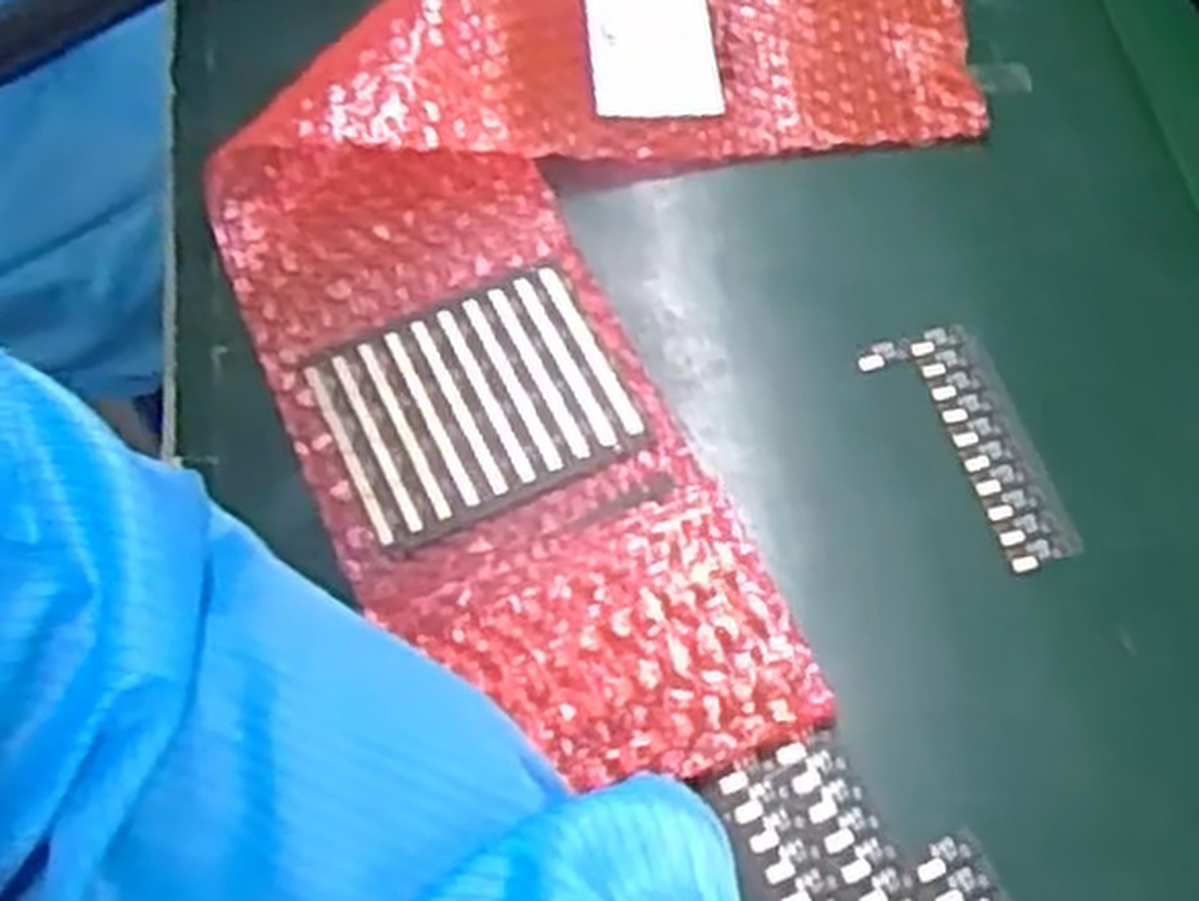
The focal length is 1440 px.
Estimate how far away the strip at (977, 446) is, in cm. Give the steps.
Edges: (904, 338), (1071, 556)
Real size ~ 9.5 cm
Size in the image = sqrt((1071 - 904)**2 + (556 - 338)**2) = 275 px
Distance from the camera = focal length * real size / size in the image = 1440 * 9.5 / 275 = 49.7 cm
